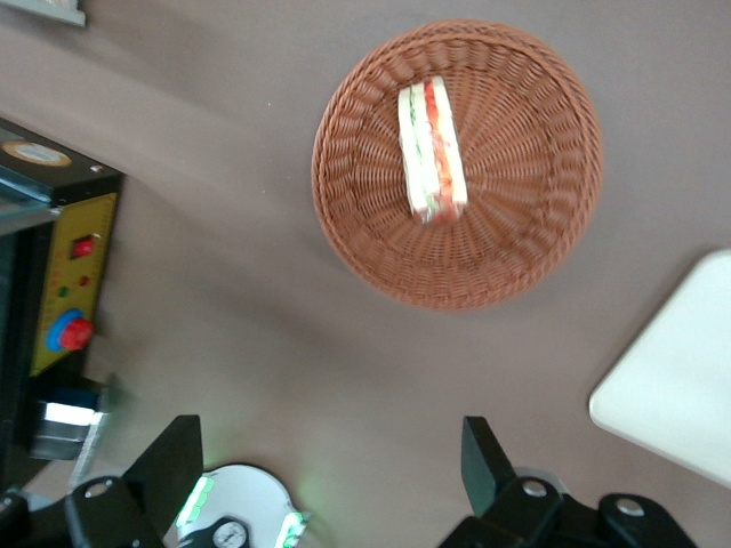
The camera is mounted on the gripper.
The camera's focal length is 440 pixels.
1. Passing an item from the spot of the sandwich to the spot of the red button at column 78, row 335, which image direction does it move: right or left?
Left
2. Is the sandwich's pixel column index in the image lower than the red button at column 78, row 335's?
No
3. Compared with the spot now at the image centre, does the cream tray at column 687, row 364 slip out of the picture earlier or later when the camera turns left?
Earlier
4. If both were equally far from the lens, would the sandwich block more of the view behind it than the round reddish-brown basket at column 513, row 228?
No
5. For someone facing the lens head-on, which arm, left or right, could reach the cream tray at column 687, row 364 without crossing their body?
Left
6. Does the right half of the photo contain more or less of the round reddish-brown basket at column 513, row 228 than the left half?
More
